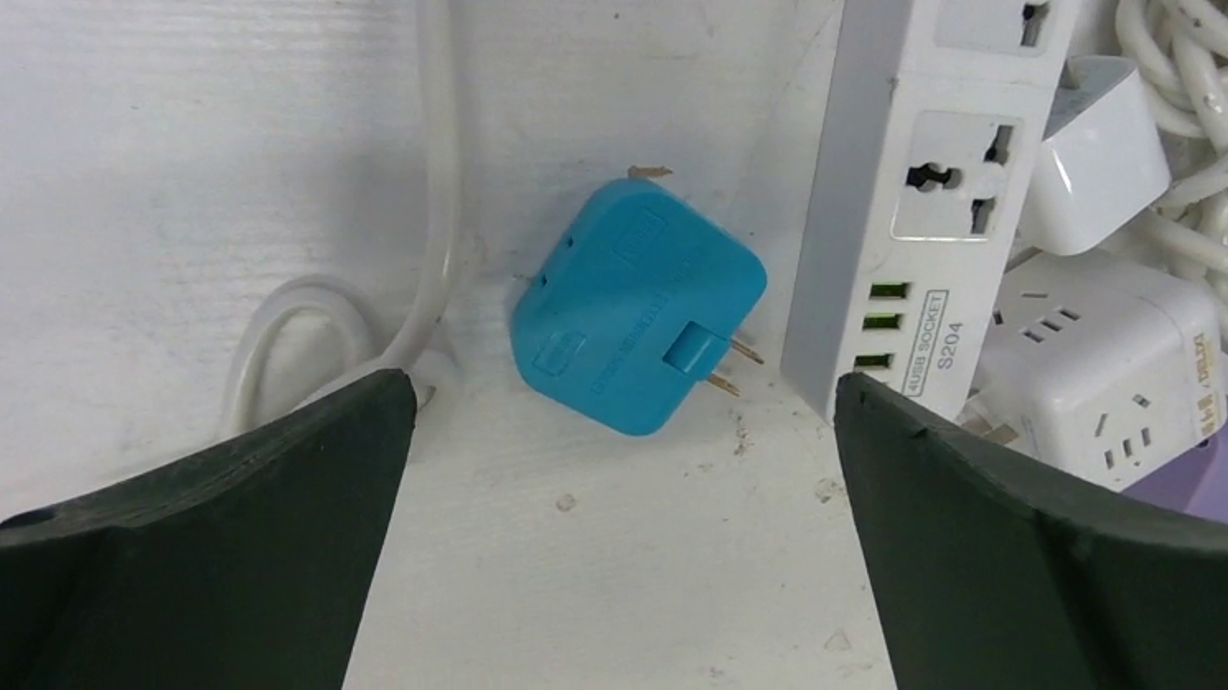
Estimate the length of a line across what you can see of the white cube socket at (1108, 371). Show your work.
True span ≈ 7.2 cm
Edge pixels: (989, 331), (1227, 411)
Apparent span = √((1227 - 989)² + (411 - 331)²) = 251 px
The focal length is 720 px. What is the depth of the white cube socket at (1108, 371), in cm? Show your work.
Depth = focal length × true span / apparent span = 720 × 7.2 / 251 = 20.7 cm
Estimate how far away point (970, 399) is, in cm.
22.4
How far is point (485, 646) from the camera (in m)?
0.247
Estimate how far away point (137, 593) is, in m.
0.071
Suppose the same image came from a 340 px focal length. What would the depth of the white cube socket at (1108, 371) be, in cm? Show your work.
Depth = focal length × true span / apparent span = 340 × 7.2 / 251 = 9.8 cm
